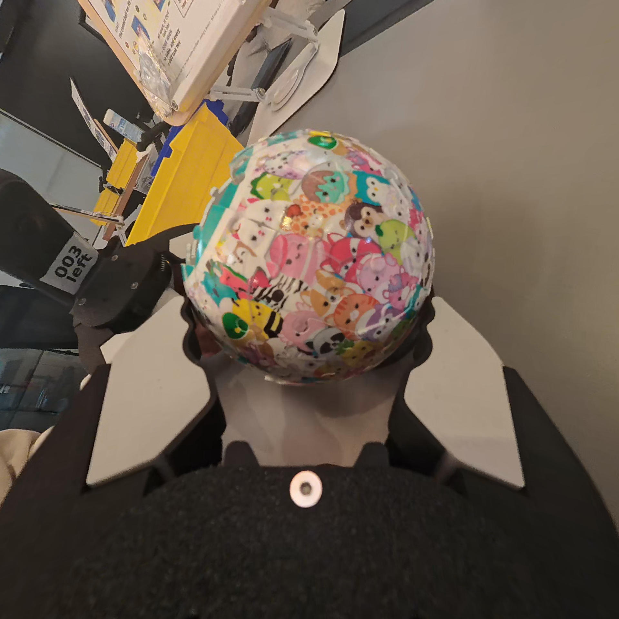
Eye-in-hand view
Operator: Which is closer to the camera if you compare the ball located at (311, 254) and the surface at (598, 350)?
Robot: The ball located at (311, 254)
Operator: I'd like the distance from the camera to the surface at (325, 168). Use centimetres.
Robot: 9.4 cm
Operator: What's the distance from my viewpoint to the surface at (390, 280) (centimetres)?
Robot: 9.6 cm
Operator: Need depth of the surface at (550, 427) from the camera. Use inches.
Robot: 2.5 in
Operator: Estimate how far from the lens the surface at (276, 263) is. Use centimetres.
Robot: 9.0 cm
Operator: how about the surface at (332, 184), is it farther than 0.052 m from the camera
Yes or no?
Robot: Yes
